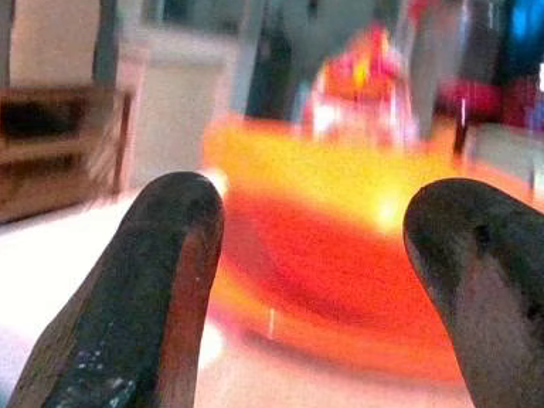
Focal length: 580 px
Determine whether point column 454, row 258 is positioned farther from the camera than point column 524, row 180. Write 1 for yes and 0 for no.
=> 0
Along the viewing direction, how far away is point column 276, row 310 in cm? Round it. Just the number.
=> 23
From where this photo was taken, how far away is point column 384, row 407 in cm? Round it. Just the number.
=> 20
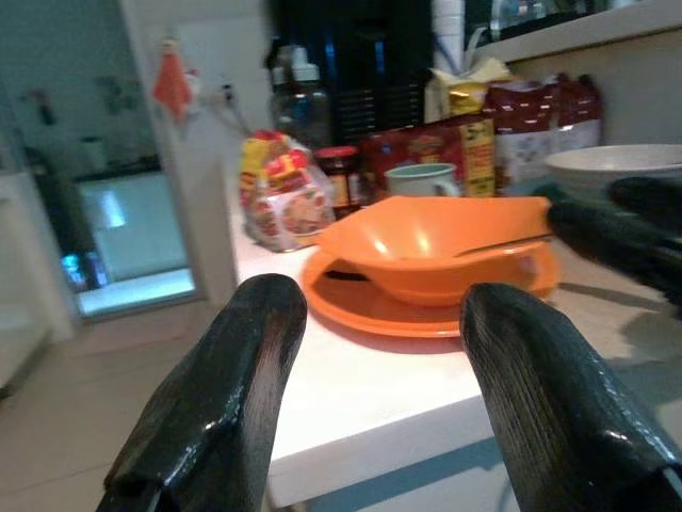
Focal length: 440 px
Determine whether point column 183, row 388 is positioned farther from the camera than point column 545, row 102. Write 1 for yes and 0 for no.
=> 0
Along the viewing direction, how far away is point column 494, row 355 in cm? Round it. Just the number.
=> 8
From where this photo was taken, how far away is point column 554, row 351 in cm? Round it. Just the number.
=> 7
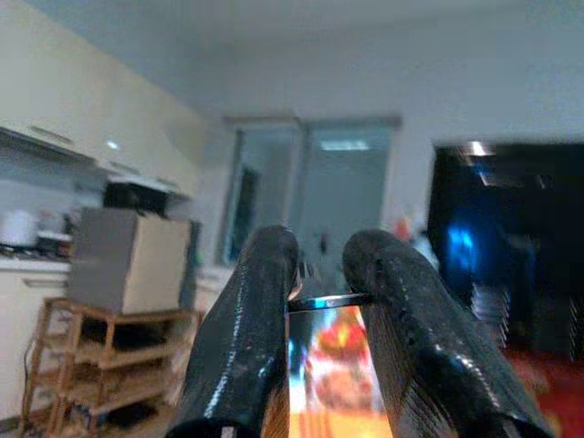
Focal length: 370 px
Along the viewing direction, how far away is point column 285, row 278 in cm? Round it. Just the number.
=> 7
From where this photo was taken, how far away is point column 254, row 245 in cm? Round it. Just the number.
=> 8
